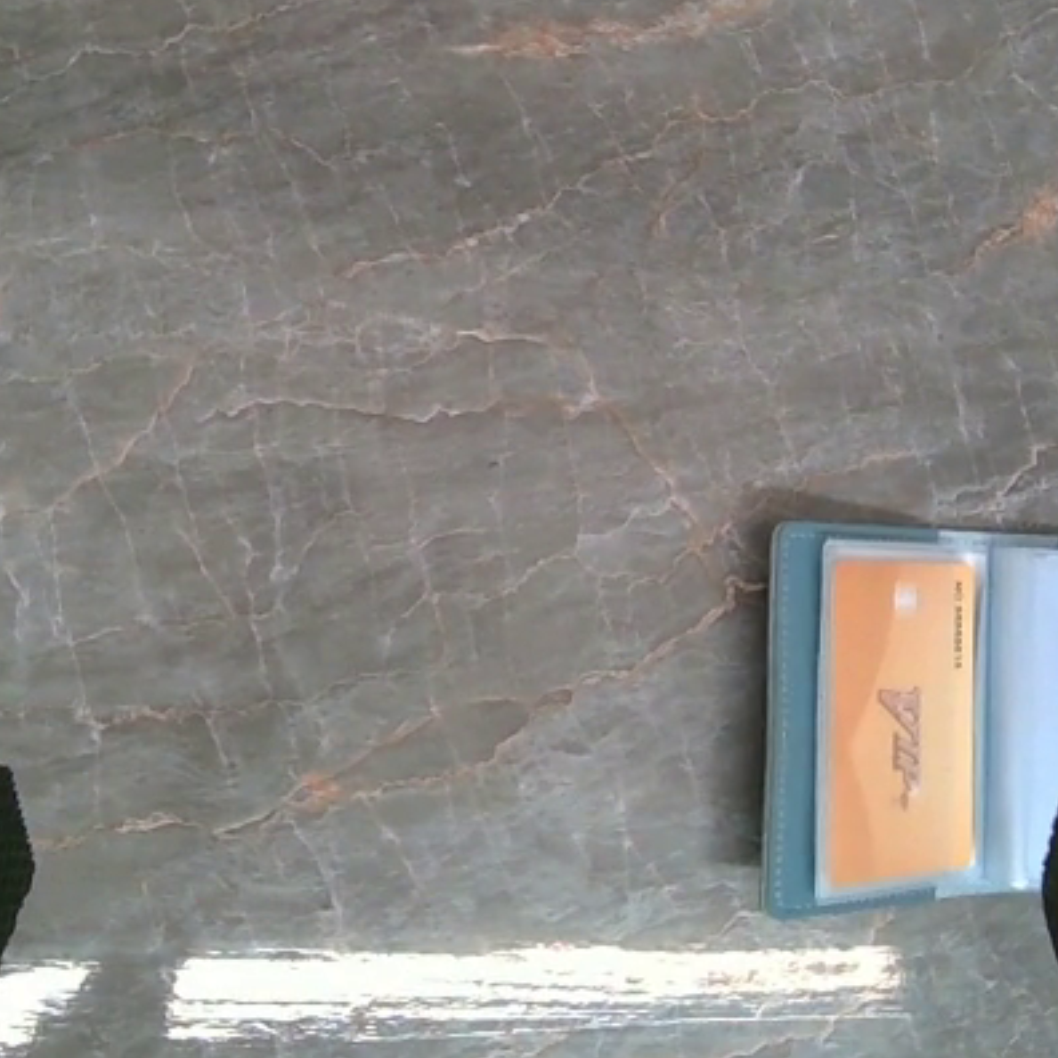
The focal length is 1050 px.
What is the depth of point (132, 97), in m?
0.271
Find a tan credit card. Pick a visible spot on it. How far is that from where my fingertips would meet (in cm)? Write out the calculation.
Where the fingertips would meet: pixel (537, 819), depth ≈ 9.4 cm
Tan credit card: pixel (901, 615), depth ≈ 29.1 cm
Forward = object depth - fingertip depth = 29.1 - 9.4 = 19.7 cm
Right of the fingertips ≈ 10.4 cm
Down from the fingertips ≈ 1.7 cm
Total distance = √(forward² + right² + down²) = √(19.7² + 10.4² + 1.7²) = 22.3 cm
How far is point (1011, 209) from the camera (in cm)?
32.1
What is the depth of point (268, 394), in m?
0.273
